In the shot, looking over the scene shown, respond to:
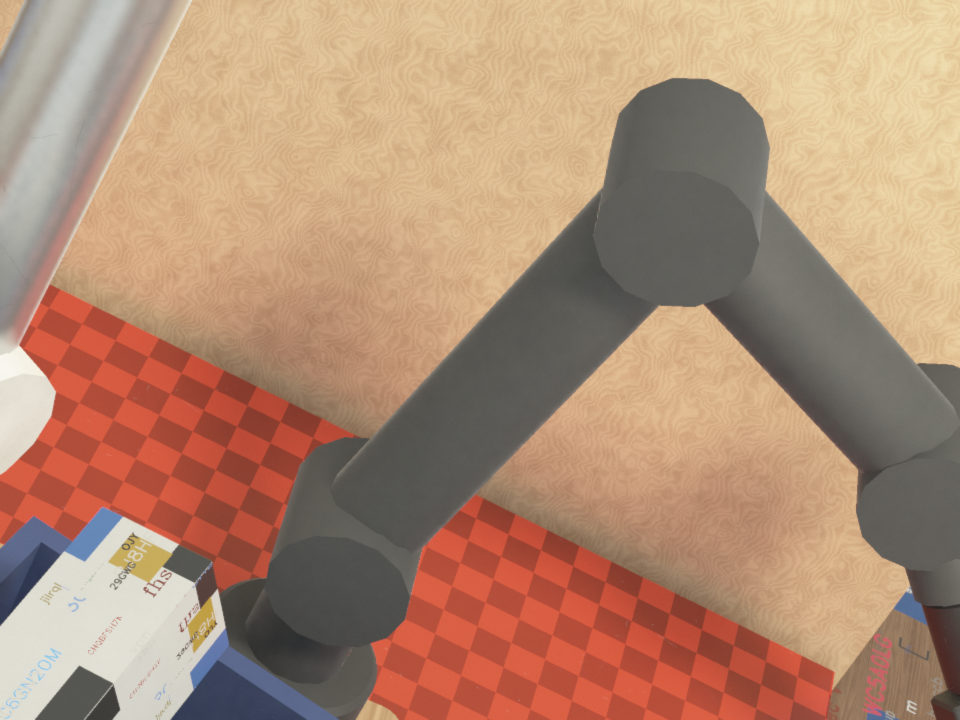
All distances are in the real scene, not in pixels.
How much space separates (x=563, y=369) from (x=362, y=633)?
0.207 metres

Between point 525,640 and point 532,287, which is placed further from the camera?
point 525,640

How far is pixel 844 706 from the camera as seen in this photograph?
3274 mm

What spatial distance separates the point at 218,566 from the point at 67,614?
0.311m

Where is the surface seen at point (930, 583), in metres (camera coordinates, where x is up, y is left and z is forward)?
(-0.121, -0.245, 1.506)

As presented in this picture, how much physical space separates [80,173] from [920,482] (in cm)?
46.8

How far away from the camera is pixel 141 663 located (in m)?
1.319

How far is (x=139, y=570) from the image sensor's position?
134.2cm

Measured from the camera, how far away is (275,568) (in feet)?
4.833

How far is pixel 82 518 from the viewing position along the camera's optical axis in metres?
1.618

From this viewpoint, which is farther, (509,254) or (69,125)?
(509,254)

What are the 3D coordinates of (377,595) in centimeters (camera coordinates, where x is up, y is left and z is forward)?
(-12.5, 5.5, 147.4)

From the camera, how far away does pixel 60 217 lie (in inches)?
54.57

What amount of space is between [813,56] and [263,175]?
35.0 cm

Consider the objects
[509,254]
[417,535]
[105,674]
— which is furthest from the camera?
[509,254]

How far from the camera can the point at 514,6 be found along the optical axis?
159.3 centimetres

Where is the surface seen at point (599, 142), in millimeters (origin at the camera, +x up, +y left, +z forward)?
(128, -70, 1631)

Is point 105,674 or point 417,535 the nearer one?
point 105,674

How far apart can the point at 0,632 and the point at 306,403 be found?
1.609 feet

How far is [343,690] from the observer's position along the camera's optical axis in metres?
1.550

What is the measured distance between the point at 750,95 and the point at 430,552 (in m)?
0.353

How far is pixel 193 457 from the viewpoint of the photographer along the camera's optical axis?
5.560 feet

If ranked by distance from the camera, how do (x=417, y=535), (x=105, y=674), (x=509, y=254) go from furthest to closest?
(x=509, y=254), (x=417, y=535), (x=105, y=674)
